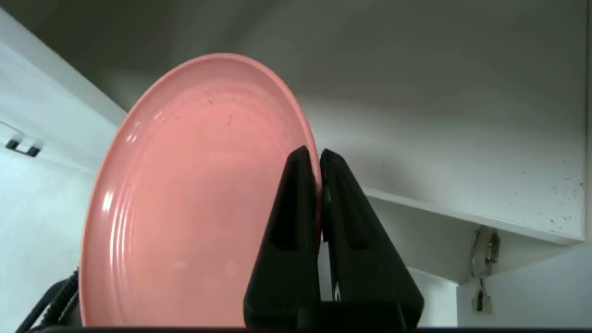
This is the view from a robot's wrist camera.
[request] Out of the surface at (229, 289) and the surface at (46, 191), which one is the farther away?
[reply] The surface at (46, 191)
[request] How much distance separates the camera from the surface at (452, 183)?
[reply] 206 mm
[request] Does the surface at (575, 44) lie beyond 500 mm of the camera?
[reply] No
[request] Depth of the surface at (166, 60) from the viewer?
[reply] 382 mm
